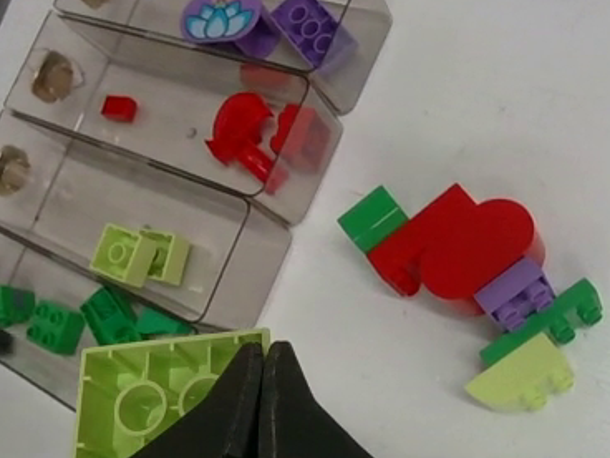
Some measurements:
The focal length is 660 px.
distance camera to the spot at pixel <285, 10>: 0.45 m
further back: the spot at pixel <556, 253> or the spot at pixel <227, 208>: the spot at pixel <227, 208>
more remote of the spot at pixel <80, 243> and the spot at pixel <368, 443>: the spot at pixel <80, 243>
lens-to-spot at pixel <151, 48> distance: 0.46 m
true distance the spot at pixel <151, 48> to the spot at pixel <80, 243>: 0.15 m
